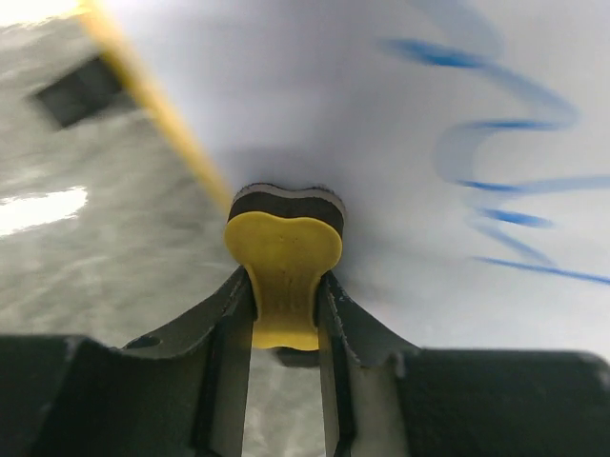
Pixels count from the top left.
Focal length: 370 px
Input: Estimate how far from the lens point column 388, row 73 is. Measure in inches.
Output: 4.2 inches
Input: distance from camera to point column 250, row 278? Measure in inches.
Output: 5.0 inches
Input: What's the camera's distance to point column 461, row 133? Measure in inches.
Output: 4.5 inches
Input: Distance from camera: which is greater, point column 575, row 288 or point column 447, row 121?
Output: point column 575, row 288
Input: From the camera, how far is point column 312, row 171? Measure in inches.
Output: 4.9 inches
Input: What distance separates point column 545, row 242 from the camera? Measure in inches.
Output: 5.2 inches
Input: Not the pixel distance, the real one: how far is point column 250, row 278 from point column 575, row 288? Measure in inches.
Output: 5.0 inches
